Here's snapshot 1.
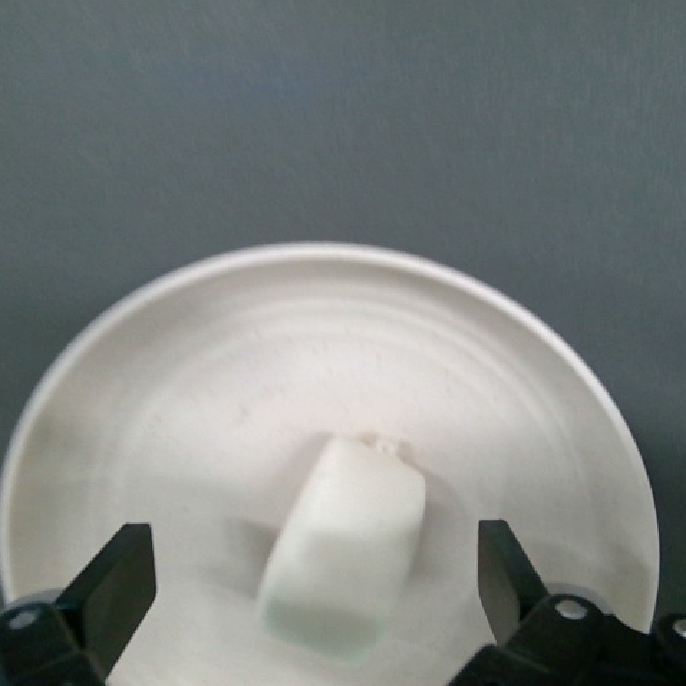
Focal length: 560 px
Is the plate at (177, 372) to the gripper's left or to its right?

left

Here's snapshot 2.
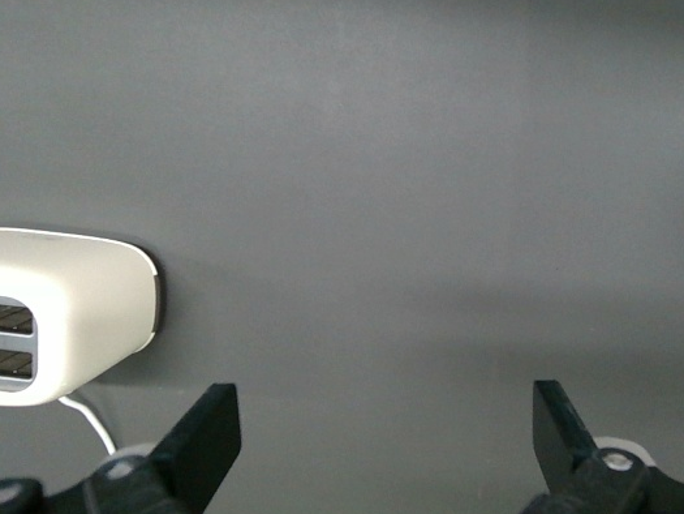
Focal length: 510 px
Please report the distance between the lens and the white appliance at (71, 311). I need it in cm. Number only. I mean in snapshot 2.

46

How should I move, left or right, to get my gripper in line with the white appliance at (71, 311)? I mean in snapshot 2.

left

